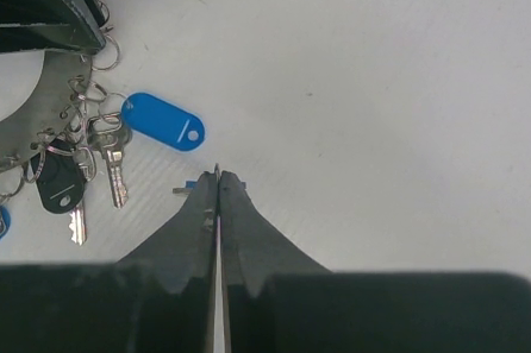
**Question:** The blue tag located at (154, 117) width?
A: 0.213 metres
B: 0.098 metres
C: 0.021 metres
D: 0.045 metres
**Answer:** C

